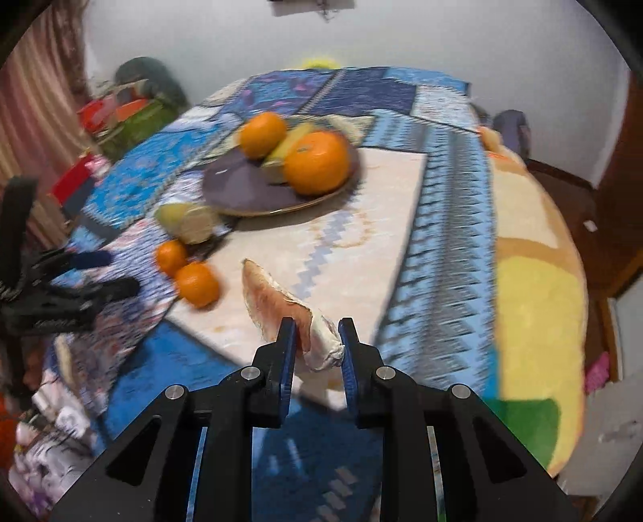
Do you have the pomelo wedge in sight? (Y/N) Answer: Y
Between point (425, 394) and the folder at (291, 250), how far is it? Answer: Folder not visible
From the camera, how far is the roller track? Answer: Roller track not found
